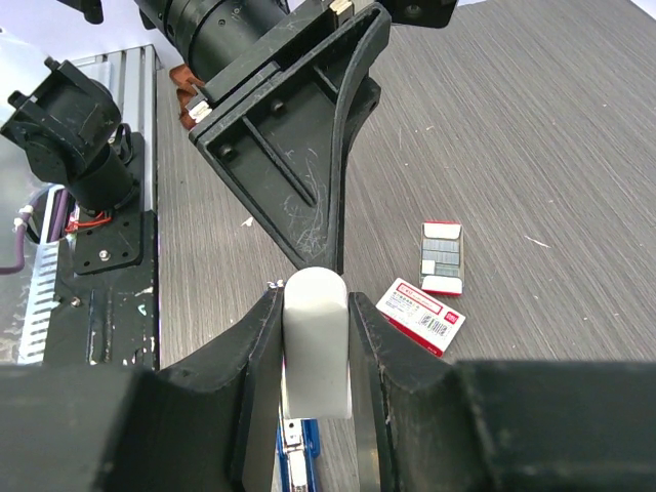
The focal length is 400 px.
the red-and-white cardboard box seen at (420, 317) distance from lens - 34.3 cm
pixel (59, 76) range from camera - 34.1 cm
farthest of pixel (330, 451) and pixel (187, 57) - pixel (330, 451)
